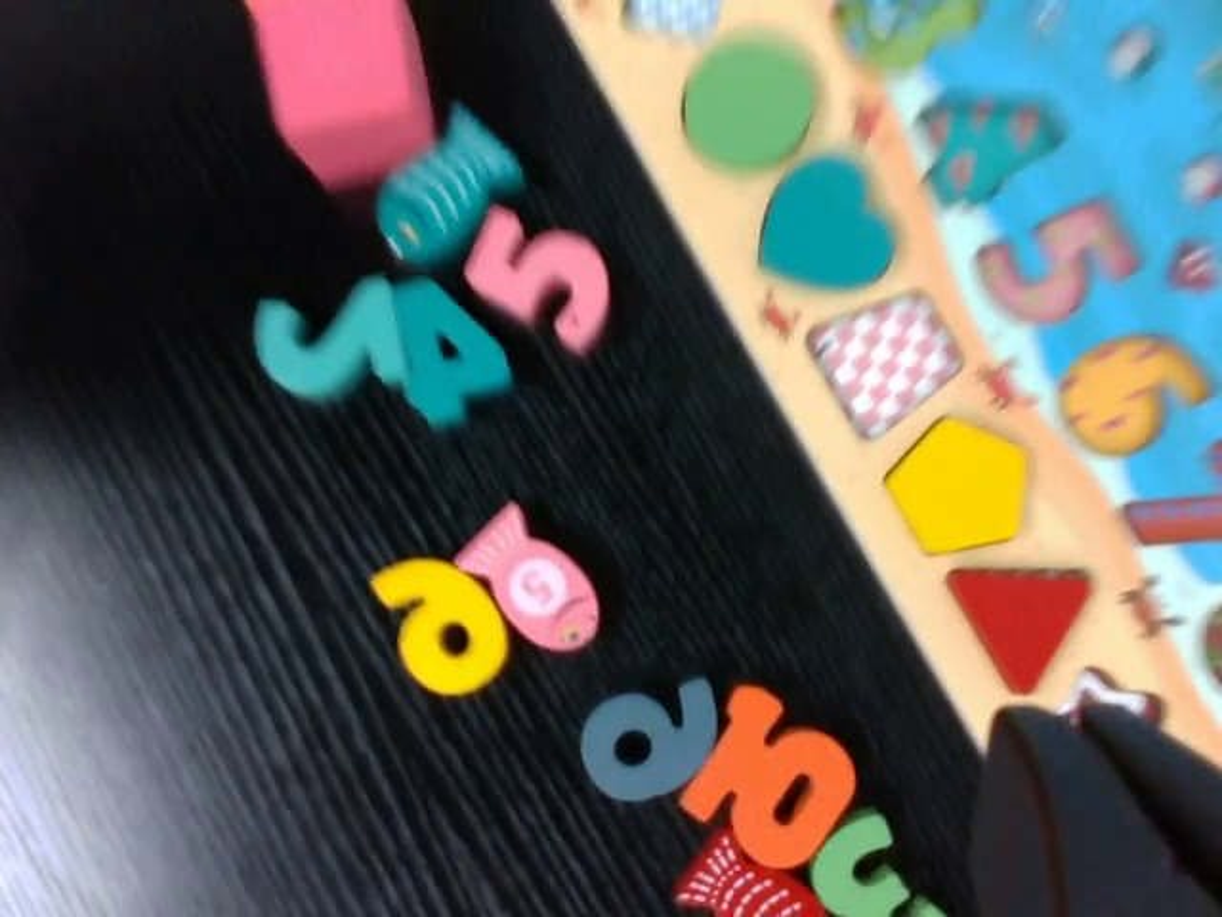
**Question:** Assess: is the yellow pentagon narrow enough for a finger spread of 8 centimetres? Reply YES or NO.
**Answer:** YES.

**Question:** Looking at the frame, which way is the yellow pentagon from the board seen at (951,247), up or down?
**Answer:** down

